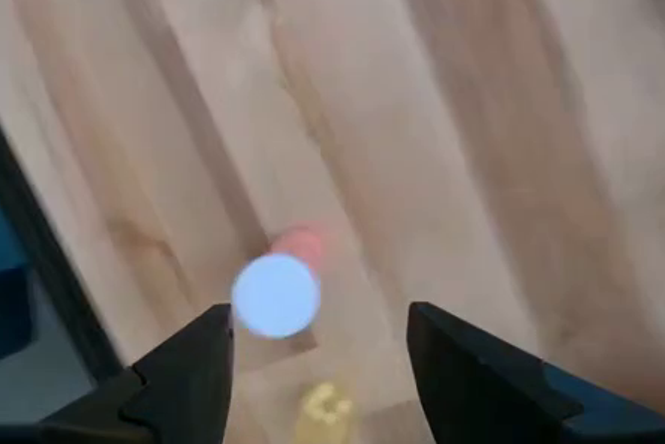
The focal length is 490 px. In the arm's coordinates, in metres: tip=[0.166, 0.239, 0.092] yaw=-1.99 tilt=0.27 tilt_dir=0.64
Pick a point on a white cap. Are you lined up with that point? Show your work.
White cap: at (277, 284)
Spot straight below the gripper: (363, 231)
Gap right in the image ≈ -0.022 m
Gap up in the image ≈ -0.007 m
Image right, in the arm's axes = (cos(yaw), sin(yaw)) = (cos(-1.99), sin(-1.99)) = (-0.407, -0.913)
Image up, in the arm's axes = (-sin(yaw), cos(yaw)) = (0.913, -0.407)
Move = gap right × image right + gap up × image up = -0.022 × (-0.407, -0.913) + (-0.007) × (0.913, -0.407) = (0.003, 0.023) m
Goal = tip + move = (0.166, 0.239) + (0.003, 0.023) = (0.169, 0.262) m
Length of the move = √(0.003² + 0.023²) = 0.023 m
Lined up (within 0.02 m)? 0.023 ≥ 0.02, so no
